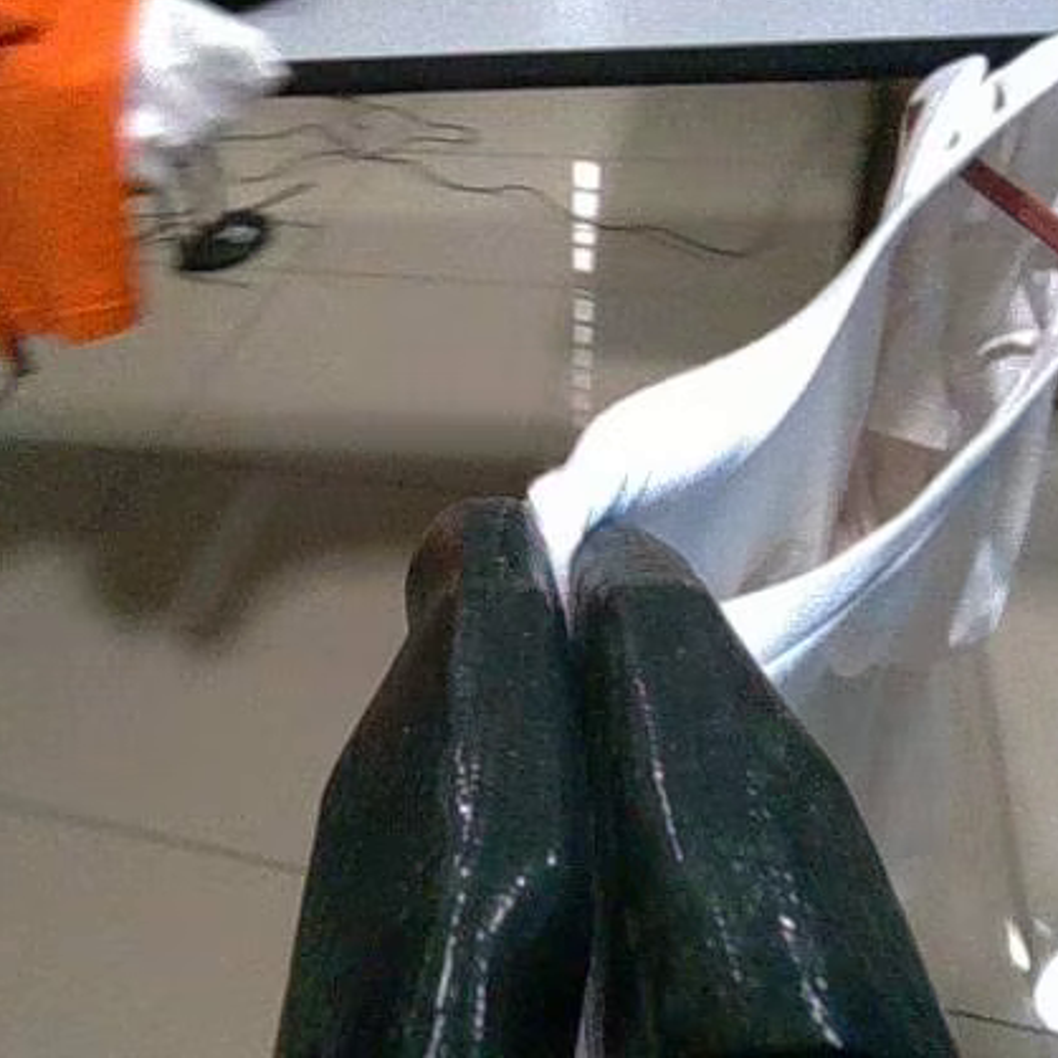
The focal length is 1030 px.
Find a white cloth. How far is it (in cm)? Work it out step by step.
Location: (201, 64)
Opposite edges: (132, 33), (219, 129)
Size in pixels = sqrt((219 - 132)^2 + (129 - 33)^2) = 130 px
True size ≈ 7.8 cm
Distance = focal length * true size / size in pixels = 1030 * 7.8 / 130 = 61.8 cm
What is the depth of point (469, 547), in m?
0.083
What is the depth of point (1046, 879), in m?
0.889
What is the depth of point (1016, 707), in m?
1.016
